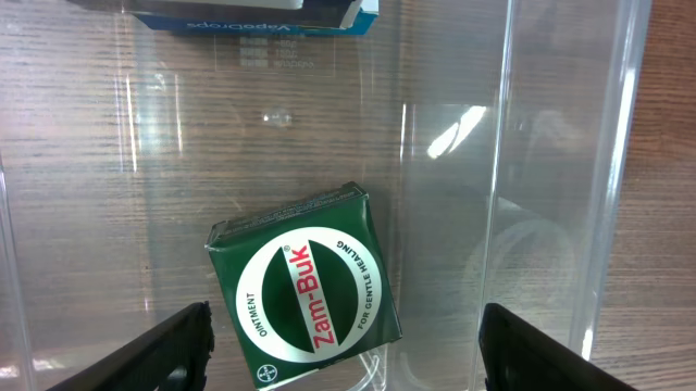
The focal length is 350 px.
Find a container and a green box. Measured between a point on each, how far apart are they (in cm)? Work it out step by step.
Container: pixel (172, 131), depth ≈ 14.3 cm
Green box: pixel (296, 255), depth ≈ 12.2 cm
Offset across the image ≈ 7.1 cm
Depth offset = 14.3 - 12.2 = 2.1 cm
Total distance = √(offset across the image² + depth offset²) = √(7.1² + 2.1²) = 7.4 cm
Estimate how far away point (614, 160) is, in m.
0.19
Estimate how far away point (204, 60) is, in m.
0.14
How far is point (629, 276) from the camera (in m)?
0.20
